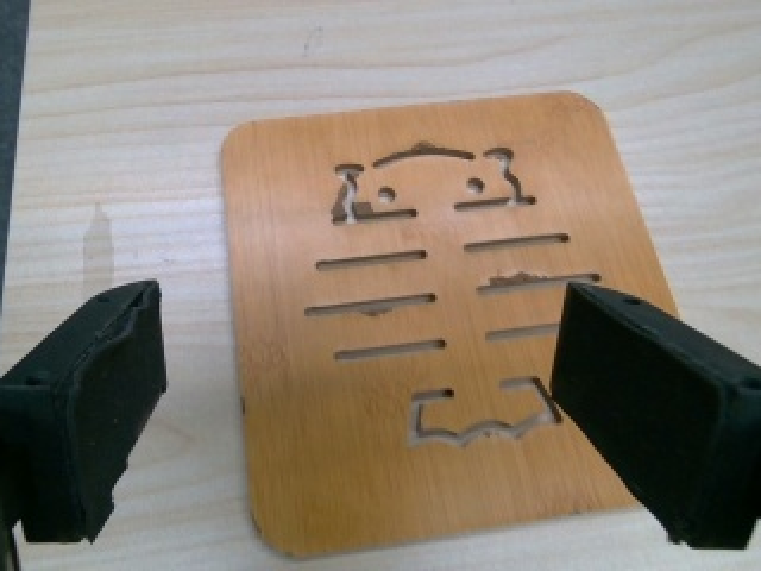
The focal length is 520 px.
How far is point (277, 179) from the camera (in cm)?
18.2
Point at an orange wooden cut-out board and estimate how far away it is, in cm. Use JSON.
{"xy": [419, 217], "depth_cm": 17.8}
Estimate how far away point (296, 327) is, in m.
0.164
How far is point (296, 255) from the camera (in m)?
0.172
